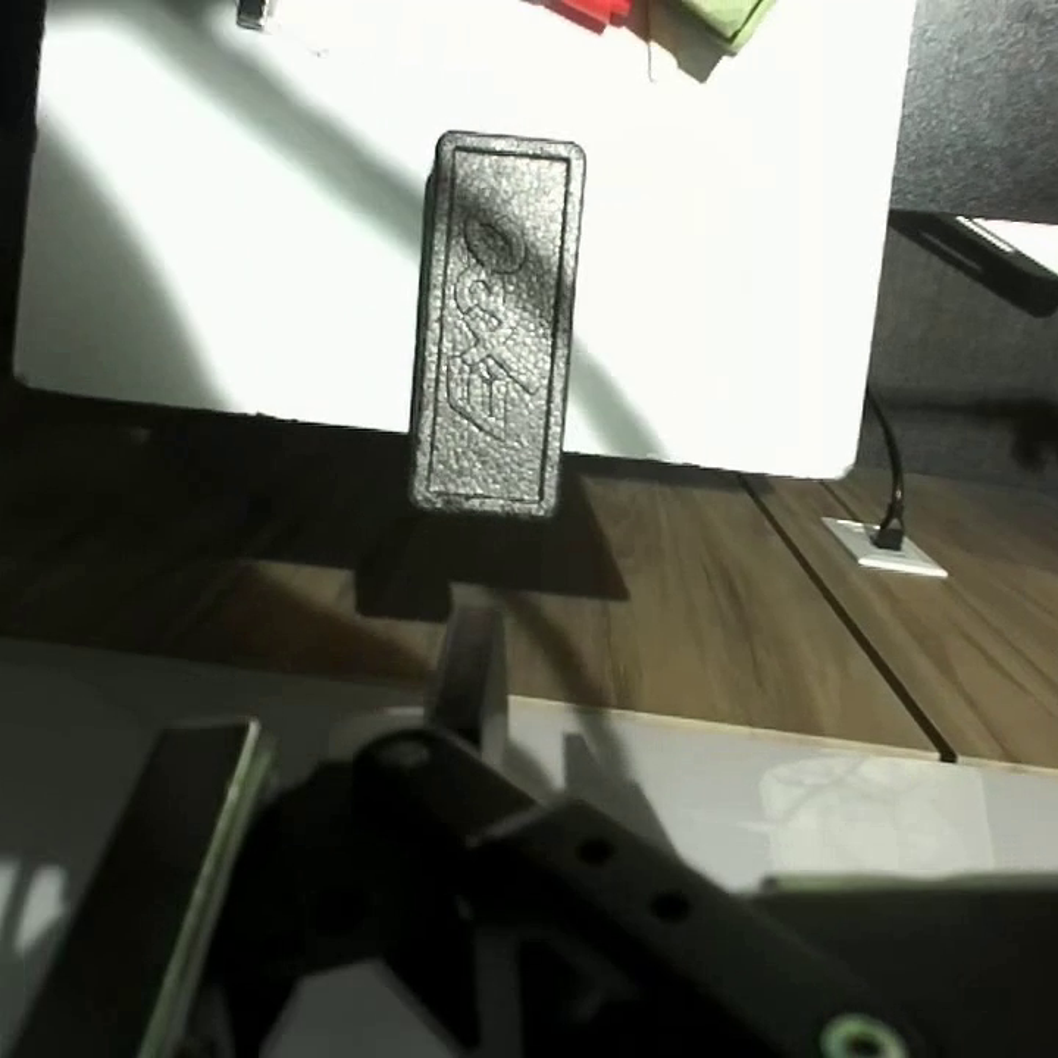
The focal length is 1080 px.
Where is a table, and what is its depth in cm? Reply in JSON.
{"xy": [735, 296], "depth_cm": 38.2}
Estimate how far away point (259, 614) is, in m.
0.635
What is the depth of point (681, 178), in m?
0.380
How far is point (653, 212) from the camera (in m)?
0.381
